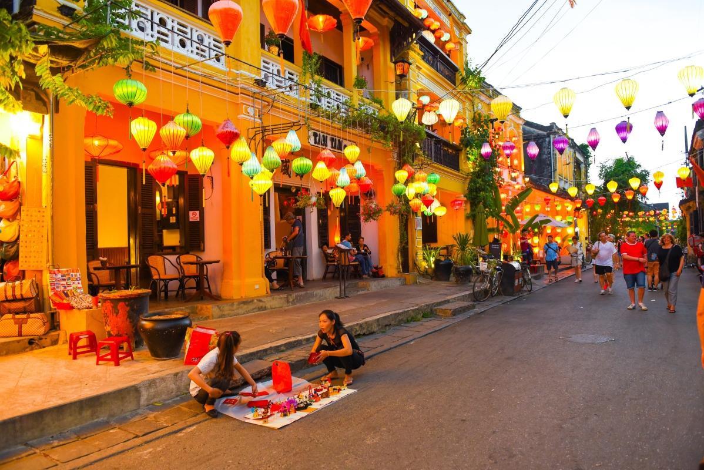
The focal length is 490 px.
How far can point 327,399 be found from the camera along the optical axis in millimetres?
5457

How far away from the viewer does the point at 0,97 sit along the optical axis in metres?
4.65

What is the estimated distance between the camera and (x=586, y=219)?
44.8 metres

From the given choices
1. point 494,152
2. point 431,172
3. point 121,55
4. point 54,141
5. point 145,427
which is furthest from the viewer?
point 494,152

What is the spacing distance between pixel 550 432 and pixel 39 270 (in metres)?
7.12

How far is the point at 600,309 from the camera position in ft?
37.7

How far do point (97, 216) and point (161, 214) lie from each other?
52.8 inches

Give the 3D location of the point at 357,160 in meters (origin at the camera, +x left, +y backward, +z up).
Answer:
(-0.16, -14.27, 2.15)

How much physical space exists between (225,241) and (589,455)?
27.7ft

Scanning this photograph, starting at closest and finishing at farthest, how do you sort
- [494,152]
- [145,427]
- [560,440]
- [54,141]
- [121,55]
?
[560,440] → [145,427] → [121,55] → [54,141] → [494,152]

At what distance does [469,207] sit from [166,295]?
16043 mm

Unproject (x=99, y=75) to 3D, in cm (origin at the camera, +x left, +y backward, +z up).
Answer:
(417, -816, 264)

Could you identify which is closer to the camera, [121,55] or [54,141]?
[121,55]

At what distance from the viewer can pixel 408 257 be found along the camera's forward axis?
695 inches

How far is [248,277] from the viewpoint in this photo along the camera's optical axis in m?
10.8

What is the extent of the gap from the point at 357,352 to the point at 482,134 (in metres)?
18.5

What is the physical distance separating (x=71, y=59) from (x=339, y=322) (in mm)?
5099

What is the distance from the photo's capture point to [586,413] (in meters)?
4.70

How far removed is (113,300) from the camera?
6727 millimetres

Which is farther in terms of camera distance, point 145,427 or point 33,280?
point 33,280

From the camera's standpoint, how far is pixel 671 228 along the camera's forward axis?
69875mm

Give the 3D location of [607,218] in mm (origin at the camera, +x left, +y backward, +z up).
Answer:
(-22450, -43312, 1418)

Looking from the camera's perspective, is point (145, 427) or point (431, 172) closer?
point (145, 427)
